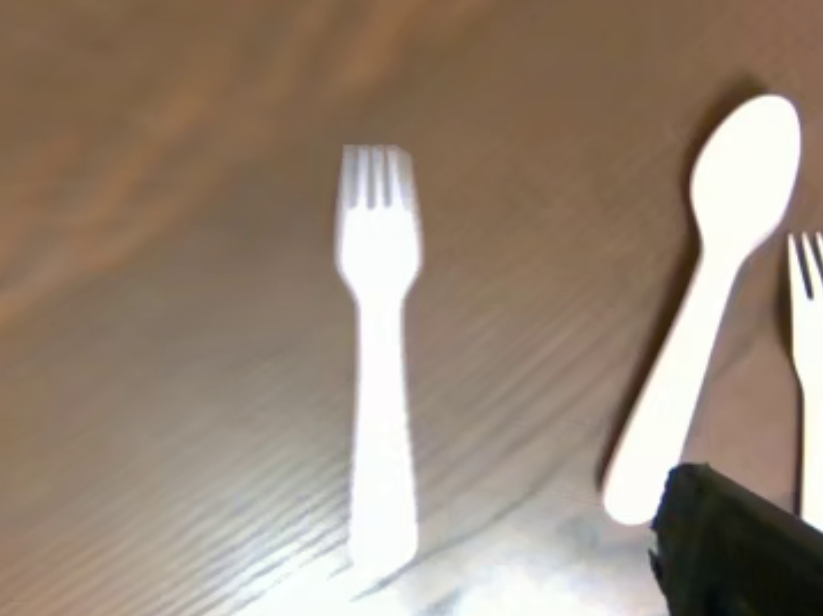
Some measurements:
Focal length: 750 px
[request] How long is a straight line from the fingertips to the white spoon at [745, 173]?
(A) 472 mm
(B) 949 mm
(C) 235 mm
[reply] C
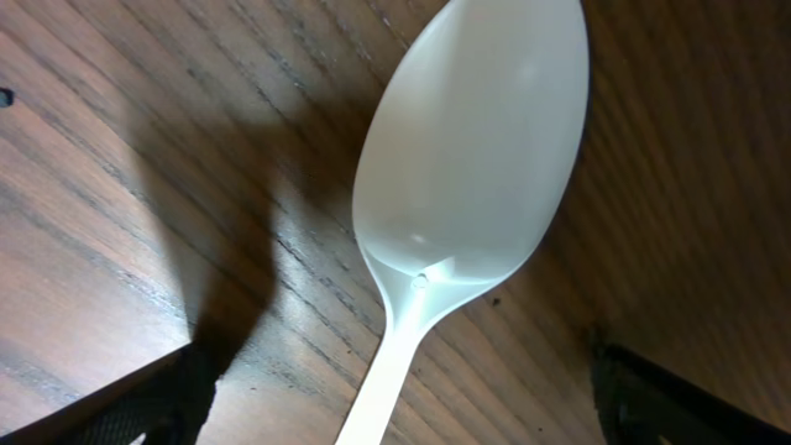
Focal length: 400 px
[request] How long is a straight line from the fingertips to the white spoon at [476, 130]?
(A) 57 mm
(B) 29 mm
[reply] A
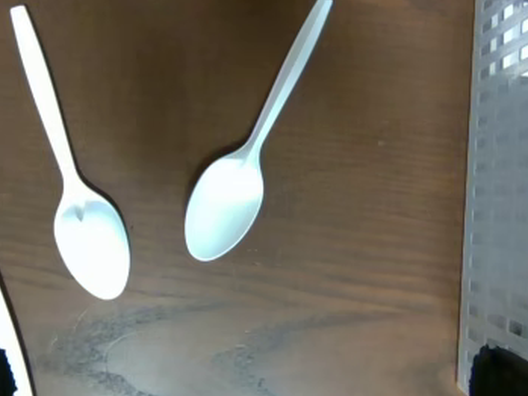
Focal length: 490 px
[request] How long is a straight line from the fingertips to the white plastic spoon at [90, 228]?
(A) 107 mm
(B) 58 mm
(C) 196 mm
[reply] C
